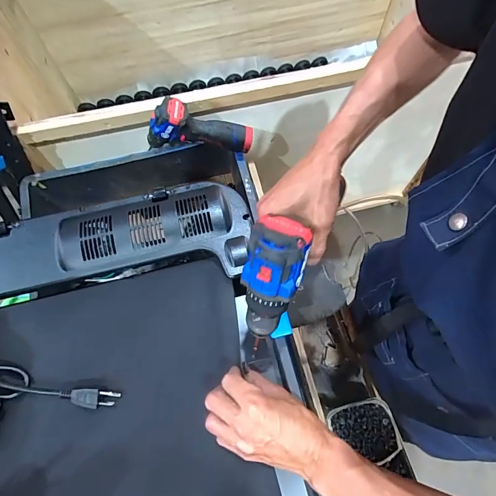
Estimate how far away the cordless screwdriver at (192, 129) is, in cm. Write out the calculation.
Opposite edges: (149, 123), (252, 129)
Real span across the view ≈ 21.6 cm
Span in the image = √((252 − 149)² + (129 − 123)²) = 103 px
Focal length ≈ 340 px
Depth = focal length × real span / span in the image = 340 × 21.6 / 103 = 71.3 cm
